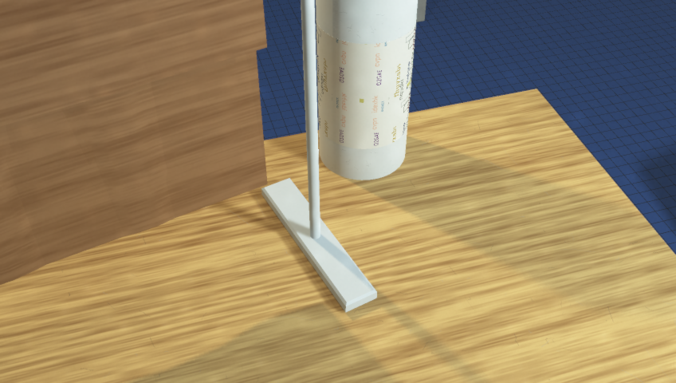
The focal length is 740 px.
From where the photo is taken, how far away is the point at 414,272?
25.13 inches

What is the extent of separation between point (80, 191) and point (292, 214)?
21.3 cm

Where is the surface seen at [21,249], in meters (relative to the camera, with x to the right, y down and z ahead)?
(-0.221, 0.040, 0.515)

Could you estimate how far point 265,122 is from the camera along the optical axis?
211.5 cm

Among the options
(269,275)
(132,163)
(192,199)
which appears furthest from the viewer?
(269,275)

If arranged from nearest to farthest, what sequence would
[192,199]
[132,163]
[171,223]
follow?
1. [132,163]
2. [192,199]
3. [171,223]

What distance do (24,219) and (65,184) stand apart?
37mm

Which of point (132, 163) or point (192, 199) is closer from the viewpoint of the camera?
point (132, 163)

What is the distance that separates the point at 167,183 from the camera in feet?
1.788

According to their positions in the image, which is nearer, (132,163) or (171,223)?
(132,163)

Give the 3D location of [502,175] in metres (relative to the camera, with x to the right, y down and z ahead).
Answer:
(0.162, -0.015, 0.727)

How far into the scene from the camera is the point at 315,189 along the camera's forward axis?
23.98 inches

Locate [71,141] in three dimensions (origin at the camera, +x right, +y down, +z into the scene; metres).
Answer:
(-0.174, -0.033, 0.482)

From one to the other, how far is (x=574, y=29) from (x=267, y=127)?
112.0 cm

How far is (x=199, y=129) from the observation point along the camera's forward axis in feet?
1.733

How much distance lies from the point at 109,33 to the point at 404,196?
0.355 metres

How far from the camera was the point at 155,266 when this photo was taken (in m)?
0.644

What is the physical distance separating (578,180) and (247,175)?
1.108 feet

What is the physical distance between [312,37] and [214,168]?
12.8cm

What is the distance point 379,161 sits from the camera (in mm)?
710

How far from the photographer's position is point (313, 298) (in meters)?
0.618

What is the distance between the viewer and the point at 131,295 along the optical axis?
620 mm

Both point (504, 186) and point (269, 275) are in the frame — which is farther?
point (504, 186)
